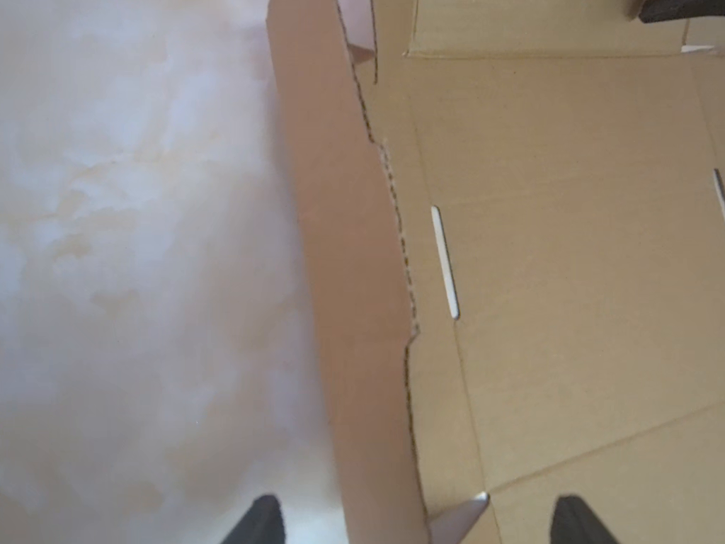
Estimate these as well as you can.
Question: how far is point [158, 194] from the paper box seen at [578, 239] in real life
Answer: ~0.154m

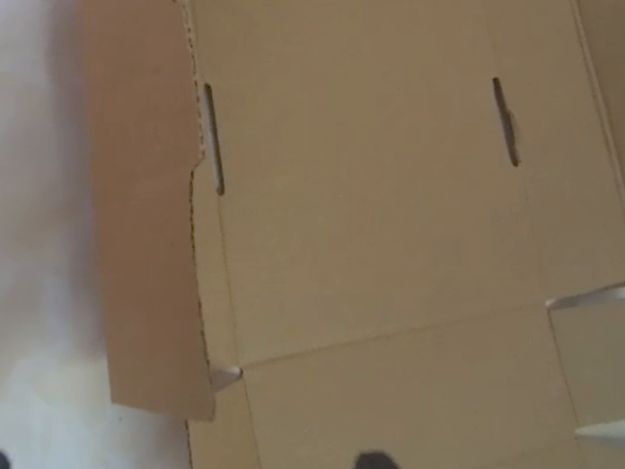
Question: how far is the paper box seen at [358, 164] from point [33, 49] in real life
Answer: ~0.135m

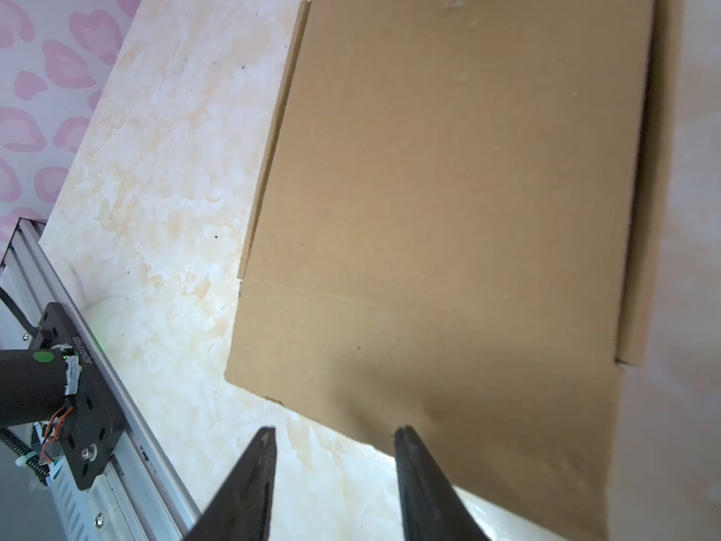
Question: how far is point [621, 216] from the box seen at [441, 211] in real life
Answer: ~0.051m

